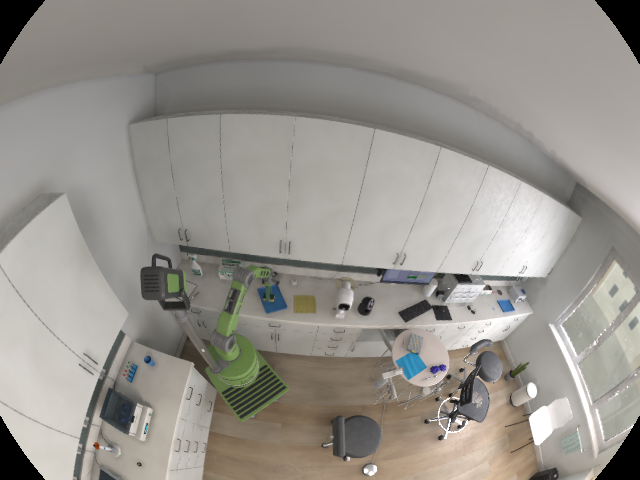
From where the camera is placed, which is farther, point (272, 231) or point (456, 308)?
point (456, 308)

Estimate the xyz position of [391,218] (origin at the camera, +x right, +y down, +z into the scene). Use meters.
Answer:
(0.475, -0.143, 1.405)

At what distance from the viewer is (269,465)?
1.22m

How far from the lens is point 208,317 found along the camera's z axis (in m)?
1.82

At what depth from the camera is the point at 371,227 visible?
145.0 cm

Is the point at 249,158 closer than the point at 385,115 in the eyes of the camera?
Yes

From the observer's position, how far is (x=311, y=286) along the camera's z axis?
2.09 metres

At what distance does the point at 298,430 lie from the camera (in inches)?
61.93

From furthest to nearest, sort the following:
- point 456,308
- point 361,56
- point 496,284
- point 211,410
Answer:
point 496,284, point 456,308, point 211,410, point 361,56

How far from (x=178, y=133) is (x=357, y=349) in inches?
97.37

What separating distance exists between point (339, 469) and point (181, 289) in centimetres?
217.6

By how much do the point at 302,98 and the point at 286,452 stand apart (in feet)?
9.67

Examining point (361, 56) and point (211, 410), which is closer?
point (361, 56)

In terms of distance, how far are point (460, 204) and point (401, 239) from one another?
511 millimetres

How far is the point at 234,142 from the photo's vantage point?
3.625 feet

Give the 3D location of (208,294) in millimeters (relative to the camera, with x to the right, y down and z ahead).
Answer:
(-1025, 501, 1801)

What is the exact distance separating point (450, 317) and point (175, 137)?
9.241ft

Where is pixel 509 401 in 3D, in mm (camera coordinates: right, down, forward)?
(2684, 2288, 1654)

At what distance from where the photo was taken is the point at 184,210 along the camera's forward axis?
1.36m

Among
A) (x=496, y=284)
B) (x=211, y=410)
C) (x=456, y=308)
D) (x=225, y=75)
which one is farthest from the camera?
(x=496, y=284)

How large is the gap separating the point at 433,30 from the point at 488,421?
358.8cm

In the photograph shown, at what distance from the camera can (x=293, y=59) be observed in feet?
3.47

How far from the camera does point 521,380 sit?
179.9 cm
